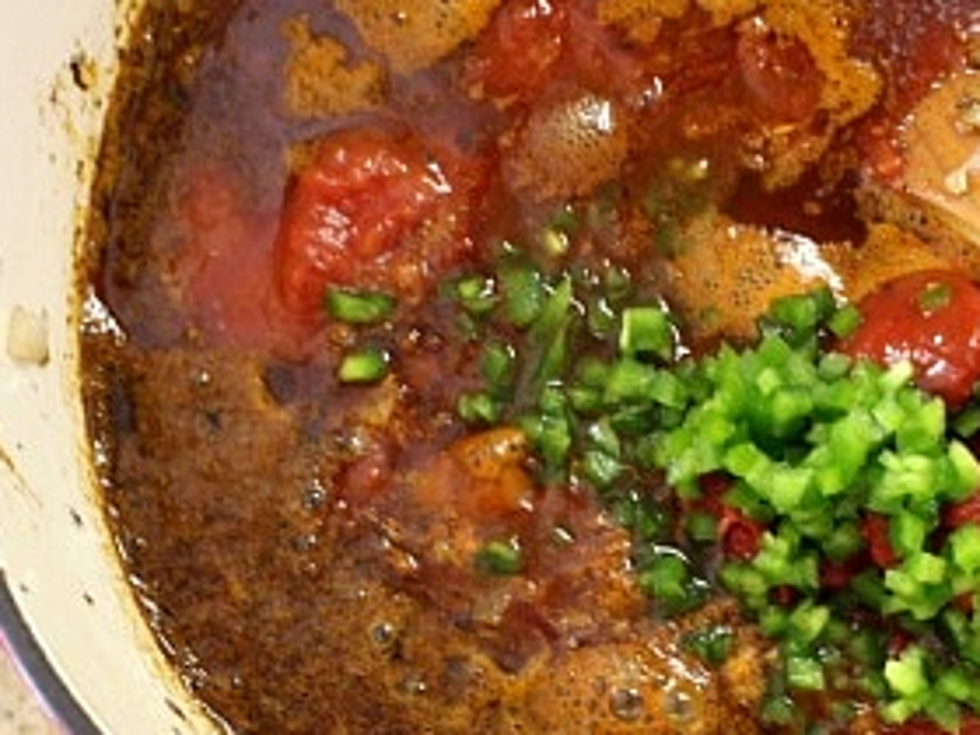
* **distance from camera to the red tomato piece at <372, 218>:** 77 cm
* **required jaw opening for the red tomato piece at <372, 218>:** 4 cm
